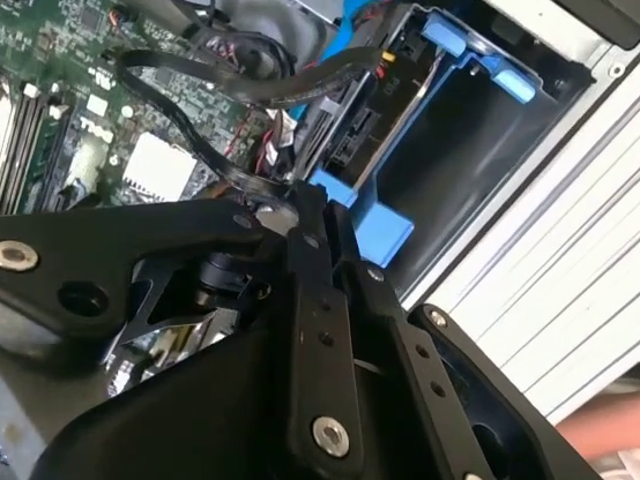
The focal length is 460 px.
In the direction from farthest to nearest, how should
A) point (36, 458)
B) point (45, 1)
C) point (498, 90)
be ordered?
1. point (45, 1)
2. point (498, 90)
3. point (36, 458)

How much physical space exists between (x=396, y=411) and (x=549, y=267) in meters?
0.34

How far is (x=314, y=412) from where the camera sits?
0.225 ft

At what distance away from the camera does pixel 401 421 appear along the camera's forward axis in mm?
82

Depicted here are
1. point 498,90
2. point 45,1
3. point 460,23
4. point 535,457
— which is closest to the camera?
point 535,457

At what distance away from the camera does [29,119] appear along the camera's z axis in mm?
318

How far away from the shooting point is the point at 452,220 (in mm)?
212

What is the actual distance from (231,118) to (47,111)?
0.13 m

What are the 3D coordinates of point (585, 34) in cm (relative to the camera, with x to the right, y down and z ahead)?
(8.8, -6.8, 15.2)

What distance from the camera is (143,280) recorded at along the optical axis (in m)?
0.09

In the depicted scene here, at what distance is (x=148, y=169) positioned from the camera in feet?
1.11

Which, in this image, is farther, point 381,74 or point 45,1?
point 45,1

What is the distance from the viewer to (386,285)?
0.12 m

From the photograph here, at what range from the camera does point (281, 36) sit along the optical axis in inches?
11.99

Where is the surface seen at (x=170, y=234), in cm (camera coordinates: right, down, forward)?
(-3.1, -0.1, 9.3)

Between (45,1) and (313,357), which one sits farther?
(45,1)

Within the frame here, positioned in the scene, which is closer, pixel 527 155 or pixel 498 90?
pixel 527 155

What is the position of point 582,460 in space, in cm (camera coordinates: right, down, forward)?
(5.1, 4.3, 9.0)

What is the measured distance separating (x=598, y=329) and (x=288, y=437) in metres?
0.43

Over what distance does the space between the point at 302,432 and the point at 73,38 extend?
337mm

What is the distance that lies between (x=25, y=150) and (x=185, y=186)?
0.395 feet

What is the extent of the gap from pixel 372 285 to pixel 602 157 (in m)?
0.29

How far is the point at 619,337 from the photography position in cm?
41.0
